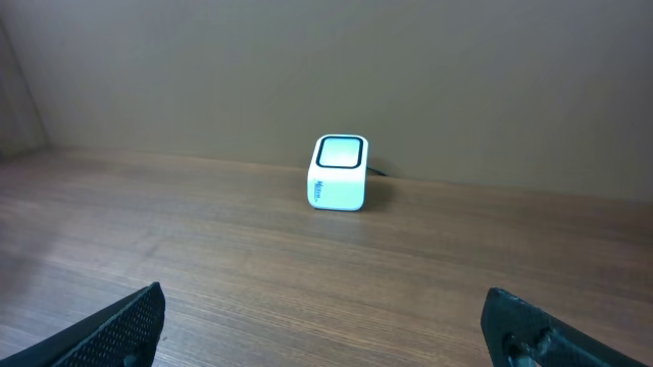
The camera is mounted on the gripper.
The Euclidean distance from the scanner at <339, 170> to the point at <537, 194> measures 14 in.
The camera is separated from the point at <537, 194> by 22 in.
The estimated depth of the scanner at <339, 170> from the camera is 20 in.
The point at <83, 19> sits 28 in from the camera.
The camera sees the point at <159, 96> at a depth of 29 in.
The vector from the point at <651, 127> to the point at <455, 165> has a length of 11 in.
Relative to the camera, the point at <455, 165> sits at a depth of 23 in.
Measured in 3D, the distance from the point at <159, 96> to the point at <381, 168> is 20 in.
